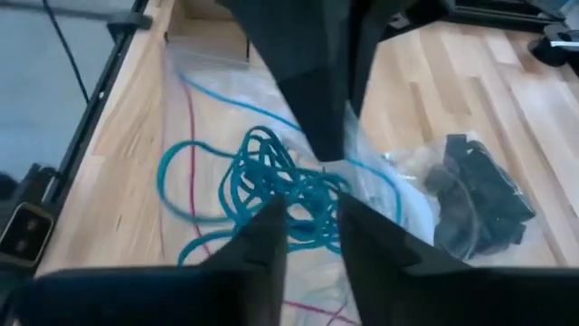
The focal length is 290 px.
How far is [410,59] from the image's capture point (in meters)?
0.467

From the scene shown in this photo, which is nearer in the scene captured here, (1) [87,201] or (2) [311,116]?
(2) [311,116]

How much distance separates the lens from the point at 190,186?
0.315m

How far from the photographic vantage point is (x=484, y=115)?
0.424 metres

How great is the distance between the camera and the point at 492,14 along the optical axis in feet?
1.763

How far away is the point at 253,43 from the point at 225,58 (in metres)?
0.294

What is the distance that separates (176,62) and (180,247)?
248mm

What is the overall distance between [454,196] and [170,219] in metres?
0.294

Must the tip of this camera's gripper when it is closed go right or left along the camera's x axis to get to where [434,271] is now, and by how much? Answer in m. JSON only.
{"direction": "right", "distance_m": 0.018}

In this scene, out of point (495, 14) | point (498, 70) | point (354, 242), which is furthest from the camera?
point (495, 14)

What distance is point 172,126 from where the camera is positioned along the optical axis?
35.1 cm

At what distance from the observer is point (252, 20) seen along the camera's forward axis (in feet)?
0.386

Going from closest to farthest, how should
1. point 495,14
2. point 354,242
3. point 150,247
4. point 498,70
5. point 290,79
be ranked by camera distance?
1. point 354,242
2. point 290,79
3. point 150,247
4. point 498,70
5. point 495,14

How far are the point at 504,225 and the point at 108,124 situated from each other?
0.444m

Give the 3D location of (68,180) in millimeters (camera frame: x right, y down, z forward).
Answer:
(-229, 19, 302)

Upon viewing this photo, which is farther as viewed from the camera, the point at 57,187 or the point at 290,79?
the point at 57,187

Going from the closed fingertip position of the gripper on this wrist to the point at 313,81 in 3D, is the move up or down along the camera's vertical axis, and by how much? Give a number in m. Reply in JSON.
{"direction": "up", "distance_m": 0.049}

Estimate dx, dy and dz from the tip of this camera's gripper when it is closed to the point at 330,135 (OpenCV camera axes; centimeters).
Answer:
(0.6, -2.9, 0.6)

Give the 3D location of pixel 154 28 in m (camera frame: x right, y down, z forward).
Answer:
(-0.199, -0.197, 0.431)

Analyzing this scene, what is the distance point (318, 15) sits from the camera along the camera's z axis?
10.2cm

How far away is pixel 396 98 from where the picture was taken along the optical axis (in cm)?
42.0

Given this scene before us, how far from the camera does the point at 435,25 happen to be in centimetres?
52.4

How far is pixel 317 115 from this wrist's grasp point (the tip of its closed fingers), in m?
0.037

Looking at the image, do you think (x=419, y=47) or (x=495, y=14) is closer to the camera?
(x=419, y=47)

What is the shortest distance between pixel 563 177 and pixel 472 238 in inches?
8.27

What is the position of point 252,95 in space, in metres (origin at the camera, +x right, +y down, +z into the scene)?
(-0.048, -0.088, 0.390)
